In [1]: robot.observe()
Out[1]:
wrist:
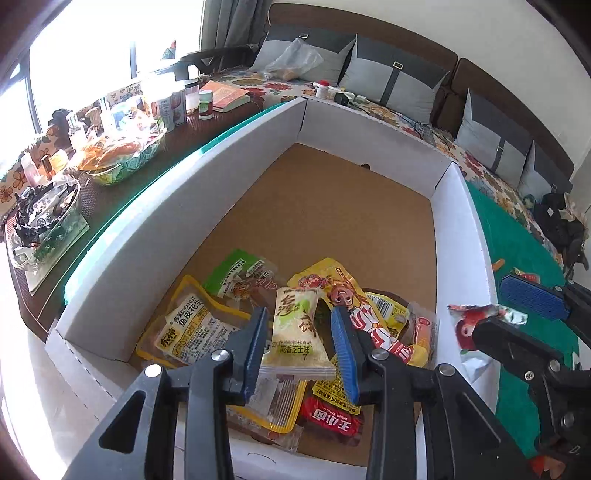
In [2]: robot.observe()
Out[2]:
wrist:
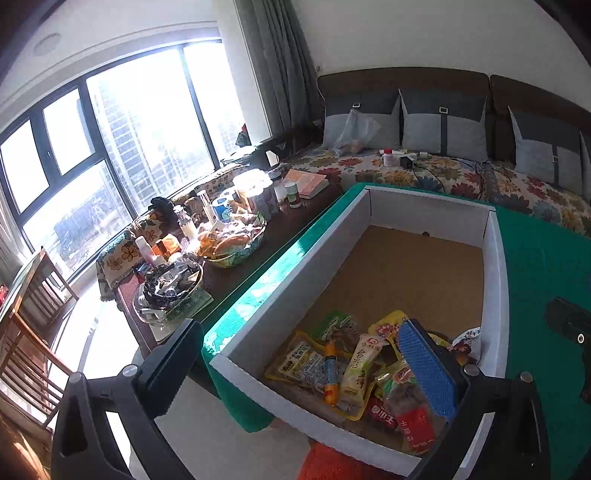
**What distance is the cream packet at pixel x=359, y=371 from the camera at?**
approximately 23.9cm

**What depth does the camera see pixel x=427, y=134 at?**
approximately 109.9cm

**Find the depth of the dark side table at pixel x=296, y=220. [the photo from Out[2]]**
approximately 81.2cm

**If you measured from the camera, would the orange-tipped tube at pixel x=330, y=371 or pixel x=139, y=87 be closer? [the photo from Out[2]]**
the orange-tipped tube at pixel x=330, y=371

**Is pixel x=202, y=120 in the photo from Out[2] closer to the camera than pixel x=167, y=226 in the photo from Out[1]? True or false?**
false

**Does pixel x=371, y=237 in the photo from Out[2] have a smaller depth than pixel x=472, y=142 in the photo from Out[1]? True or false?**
true

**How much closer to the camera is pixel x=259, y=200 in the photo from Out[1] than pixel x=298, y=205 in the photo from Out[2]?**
59.6cm

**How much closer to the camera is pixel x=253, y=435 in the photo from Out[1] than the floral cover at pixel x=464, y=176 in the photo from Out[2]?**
71.0cm

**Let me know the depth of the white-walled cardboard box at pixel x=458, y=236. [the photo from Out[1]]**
approximately 25.0cm

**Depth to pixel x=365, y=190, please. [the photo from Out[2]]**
approximately 51.2cm

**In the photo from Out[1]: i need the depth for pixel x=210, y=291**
approximately 20.5cm

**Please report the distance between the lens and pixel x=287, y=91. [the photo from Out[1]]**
approximately 86.2cm

